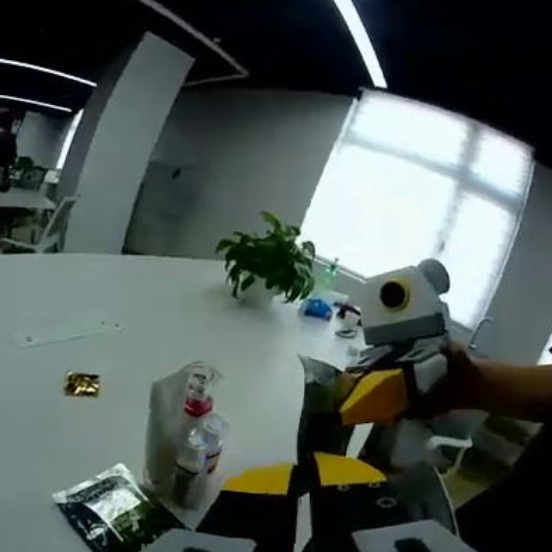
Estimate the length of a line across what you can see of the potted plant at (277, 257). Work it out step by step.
Actual size ≈ 35.3 cm
Opposite edges: (224, 257), (313, 257)
Apparent size = 313 − 224 = 89 px
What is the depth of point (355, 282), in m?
2.469
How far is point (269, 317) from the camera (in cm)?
111.4
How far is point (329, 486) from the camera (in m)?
0.077
